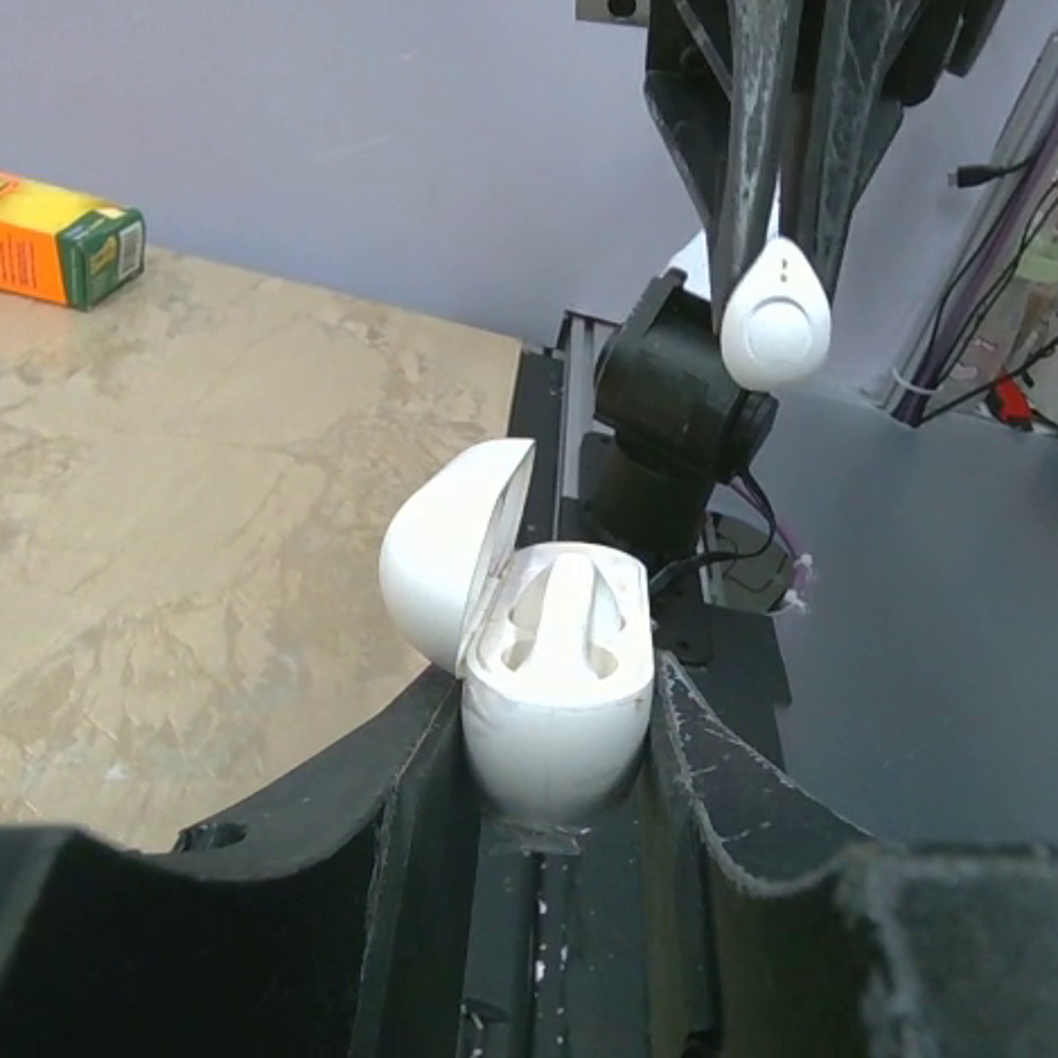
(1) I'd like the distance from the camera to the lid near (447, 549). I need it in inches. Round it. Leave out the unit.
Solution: 4
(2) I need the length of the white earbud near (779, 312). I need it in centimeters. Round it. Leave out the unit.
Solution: 2
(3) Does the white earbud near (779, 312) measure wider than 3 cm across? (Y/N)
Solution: N
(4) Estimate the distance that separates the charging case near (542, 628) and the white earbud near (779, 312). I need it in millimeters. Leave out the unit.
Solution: 55
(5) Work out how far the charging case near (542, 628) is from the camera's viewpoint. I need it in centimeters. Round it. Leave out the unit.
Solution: 11
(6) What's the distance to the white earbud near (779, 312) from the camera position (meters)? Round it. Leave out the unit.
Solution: 0.12
